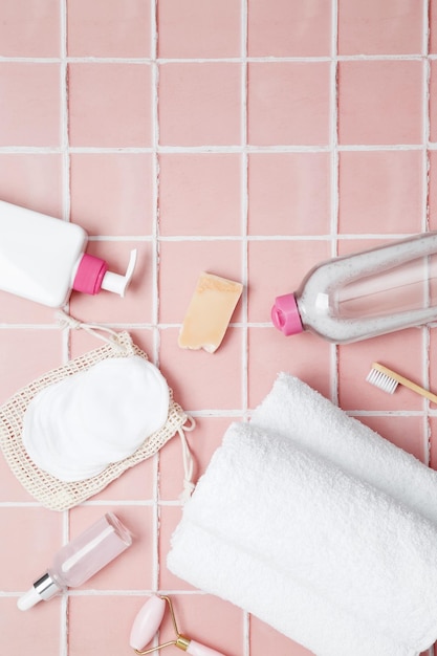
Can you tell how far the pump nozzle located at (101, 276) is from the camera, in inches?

31.5 inches

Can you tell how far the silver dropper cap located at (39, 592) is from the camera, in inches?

31.9 inches

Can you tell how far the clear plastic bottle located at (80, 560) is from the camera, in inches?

31.8 inches

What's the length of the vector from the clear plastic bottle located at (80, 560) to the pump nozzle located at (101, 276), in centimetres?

21.5 centimetres

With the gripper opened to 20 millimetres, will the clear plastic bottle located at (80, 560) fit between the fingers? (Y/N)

N

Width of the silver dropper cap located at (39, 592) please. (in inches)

0.6 inches

